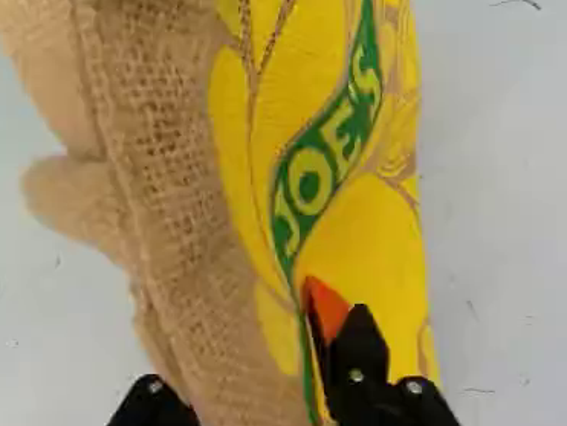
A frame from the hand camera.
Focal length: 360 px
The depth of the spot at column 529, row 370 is 0.37 m.
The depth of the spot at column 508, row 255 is 0.35 m.
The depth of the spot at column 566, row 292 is 0.35 m.
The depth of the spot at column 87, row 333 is 0.36 m.
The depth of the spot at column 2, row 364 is 0.37 m.
